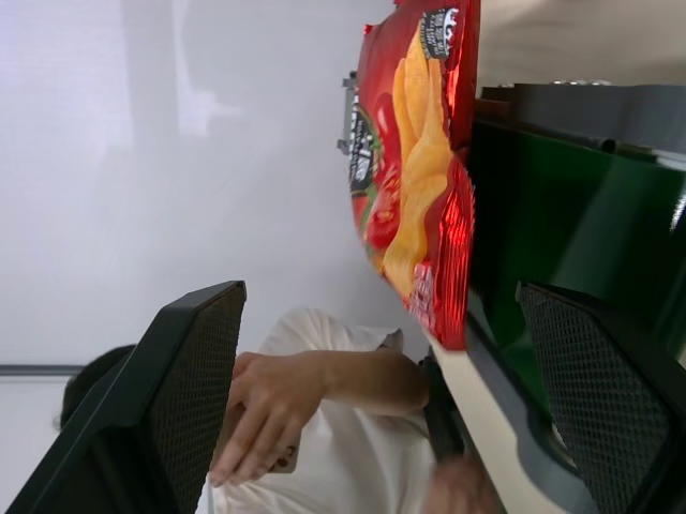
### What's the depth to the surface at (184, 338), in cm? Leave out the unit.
6.9

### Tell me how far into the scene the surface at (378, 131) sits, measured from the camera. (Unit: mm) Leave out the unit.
214

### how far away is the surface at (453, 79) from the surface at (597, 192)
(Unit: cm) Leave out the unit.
5.6

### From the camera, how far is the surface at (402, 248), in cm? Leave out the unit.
18.0

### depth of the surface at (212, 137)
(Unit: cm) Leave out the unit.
86.0

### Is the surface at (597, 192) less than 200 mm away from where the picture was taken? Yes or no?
yes

